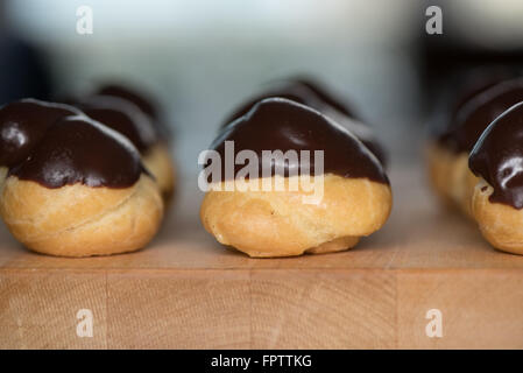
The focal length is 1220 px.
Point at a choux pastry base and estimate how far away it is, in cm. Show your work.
Pixel: (296, 218)
Endpoints: (203, 223), (389, 209)
Size in the image = sqrt((389 - 203)^2 + (223 - 209)^2) = 187 px
Actual size: about 6.2 cm
Depth = focal length * actual size / size in the image = 1220 * 6.2 / 187 = 40.4 cm
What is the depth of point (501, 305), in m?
0.380
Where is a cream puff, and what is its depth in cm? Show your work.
Pixel: (298, 203)
Endpoints: (205, 175), (391, 196)
Size in the image = sqrt((391 - 205)^2 + (196 - 175)^2) = 187 px
Actual size: about 6.3 cm
Depth = focal length * actual size / size in the image = 1220 * 6.3 / 187 = 41.1 cm
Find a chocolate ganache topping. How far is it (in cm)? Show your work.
Pixel: (297, 138)
Endpoints: (227, 126), (381, 166)
Size in the image = sqrt((381 - 227)^2 + (166 - 126)^2) = 159 px
Actual size: about 5.4 cm
Depth = focal length * actual size / size in the image = 1220 * 5.4 / 159 = 41.4 cm
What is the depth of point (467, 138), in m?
0.465
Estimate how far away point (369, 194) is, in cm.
41.1
